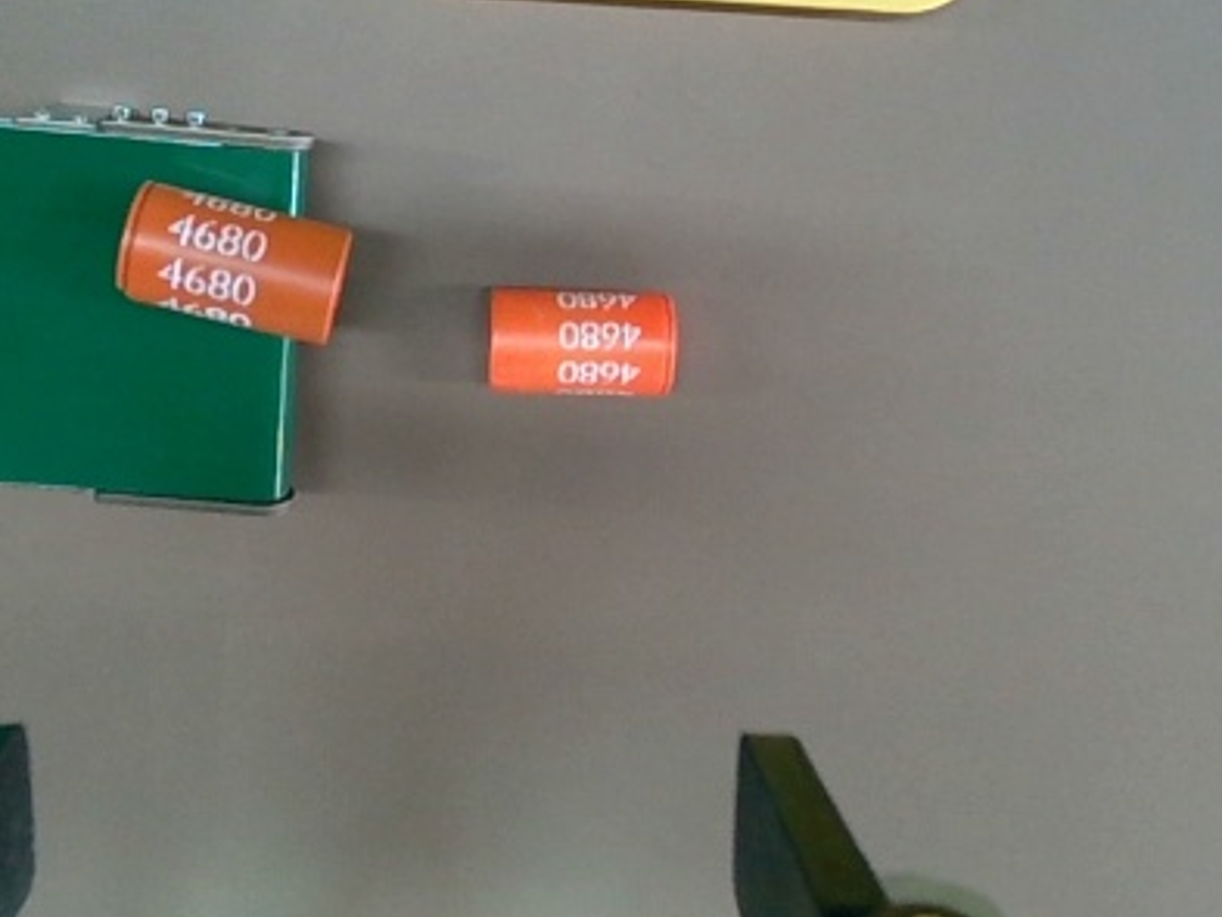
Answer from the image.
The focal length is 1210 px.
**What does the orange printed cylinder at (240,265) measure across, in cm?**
4.6 cm

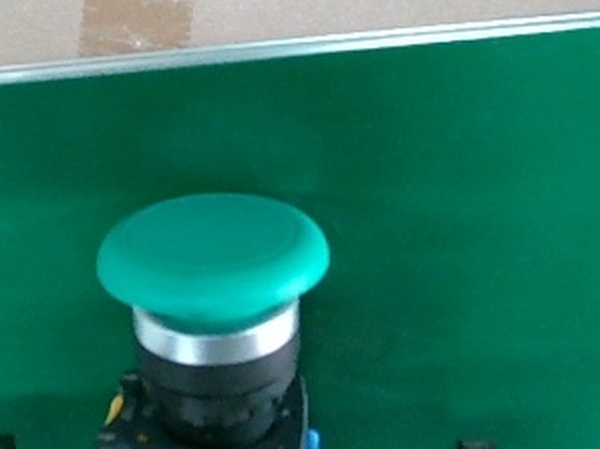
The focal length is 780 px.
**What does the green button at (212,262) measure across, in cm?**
3.9 cm

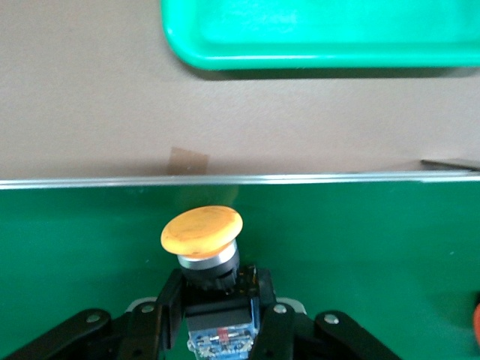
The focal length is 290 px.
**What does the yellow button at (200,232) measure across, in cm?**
3.8 cm

